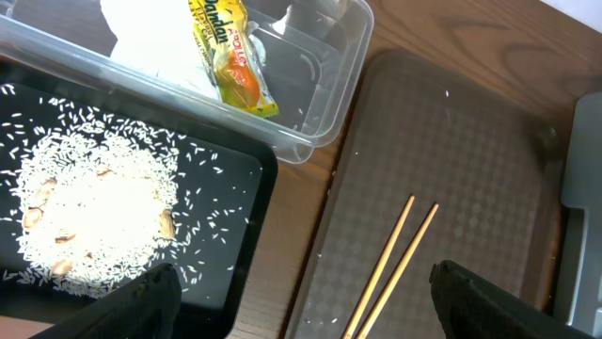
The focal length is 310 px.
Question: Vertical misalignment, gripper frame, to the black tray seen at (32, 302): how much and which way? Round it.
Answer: 15 centimetres down

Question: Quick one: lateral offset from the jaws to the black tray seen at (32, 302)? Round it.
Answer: 23 centimetres to the left

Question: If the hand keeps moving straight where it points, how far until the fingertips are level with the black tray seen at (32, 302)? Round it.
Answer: About 11 centimetres

